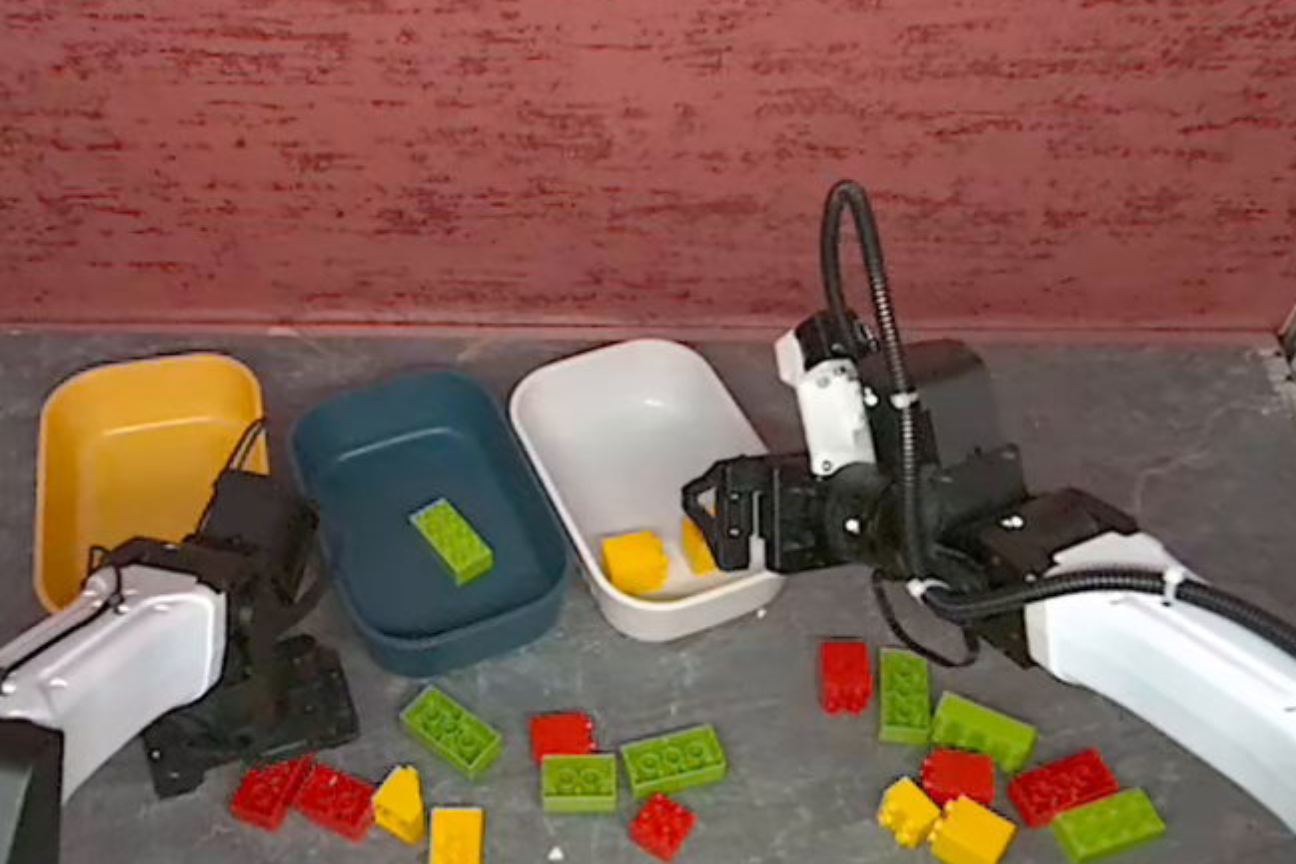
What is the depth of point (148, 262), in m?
1.227
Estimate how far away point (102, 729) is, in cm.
59.9
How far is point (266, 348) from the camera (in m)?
1.228
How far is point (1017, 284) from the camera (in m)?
1.239
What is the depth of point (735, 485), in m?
0.828
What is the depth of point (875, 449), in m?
0.753
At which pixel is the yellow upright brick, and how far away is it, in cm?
(456, 837), 94.0 cm
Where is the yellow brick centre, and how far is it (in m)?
(634, 561), 1.056 m
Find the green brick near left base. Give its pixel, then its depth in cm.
(466, 557), 107.3 cm
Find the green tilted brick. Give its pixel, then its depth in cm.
(434, 715), 98.5 cm
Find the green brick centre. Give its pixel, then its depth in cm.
(691, 757), 96.5 cm
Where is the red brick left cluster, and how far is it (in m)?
(336, 805), 0.946 m
